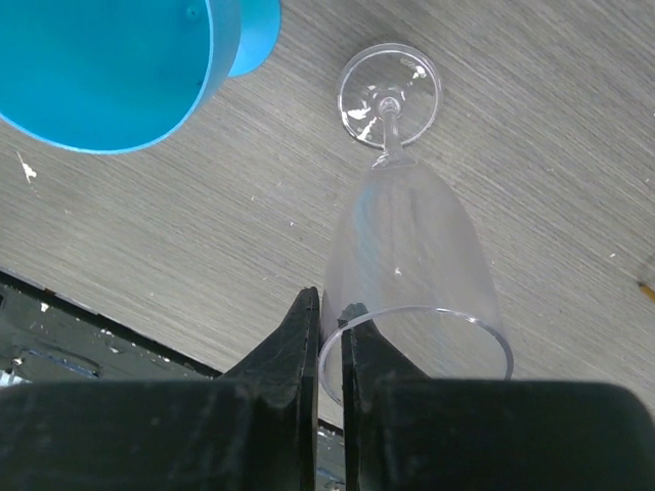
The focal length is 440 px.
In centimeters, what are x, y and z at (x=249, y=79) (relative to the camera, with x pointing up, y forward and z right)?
(10.8, 28.9, -5.1)

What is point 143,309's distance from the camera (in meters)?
0.39

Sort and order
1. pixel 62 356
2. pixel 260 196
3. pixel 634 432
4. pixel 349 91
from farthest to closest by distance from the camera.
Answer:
1. pixel 62 356
2. pixel 260 196
3. pixel 349 91
4. pixel 634 432

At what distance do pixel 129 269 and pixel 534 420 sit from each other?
38.0 cm

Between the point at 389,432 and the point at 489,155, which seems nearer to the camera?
the point at 389,432

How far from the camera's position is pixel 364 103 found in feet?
0.95

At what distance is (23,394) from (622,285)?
40.9 centimetres

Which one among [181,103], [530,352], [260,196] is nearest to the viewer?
[181,103]

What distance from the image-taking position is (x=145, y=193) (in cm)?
33.4

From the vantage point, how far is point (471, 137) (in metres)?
0.30

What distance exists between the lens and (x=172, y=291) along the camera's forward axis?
0.38 meters

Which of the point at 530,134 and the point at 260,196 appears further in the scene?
the point at 260,196

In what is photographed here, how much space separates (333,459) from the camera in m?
0.47

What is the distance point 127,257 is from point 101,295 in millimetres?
50

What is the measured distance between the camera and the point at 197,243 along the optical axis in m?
0.35

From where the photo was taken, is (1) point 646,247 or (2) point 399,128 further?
(1) point 646,247

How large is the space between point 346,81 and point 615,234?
9.14 inches

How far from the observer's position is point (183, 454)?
0.03 metres

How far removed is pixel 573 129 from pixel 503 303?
5.76 inches

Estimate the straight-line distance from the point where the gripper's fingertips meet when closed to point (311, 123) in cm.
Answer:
18.1

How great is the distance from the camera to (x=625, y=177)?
304 mm

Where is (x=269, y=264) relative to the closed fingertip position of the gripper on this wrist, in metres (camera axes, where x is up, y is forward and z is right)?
(0.002, 0.208, -0.048)

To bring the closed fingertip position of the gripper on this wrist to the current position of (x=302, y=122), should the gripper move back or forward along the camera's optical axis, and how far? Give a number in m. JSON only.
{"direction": "forward", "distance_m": 0.151}

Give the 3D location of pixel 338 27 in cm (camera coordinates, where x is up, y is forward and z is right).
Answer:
(13.4, 27.0, 0.7)

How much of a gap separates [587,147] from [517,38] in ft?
0.30

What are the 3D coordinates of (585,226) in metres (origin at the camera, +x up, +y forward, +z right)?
(0.014, 0.324, 0.194)

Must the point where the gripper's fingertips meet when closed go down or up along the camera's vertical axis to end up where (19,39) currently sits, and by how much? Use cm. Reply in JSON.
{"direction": "up", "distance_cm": 8.8}
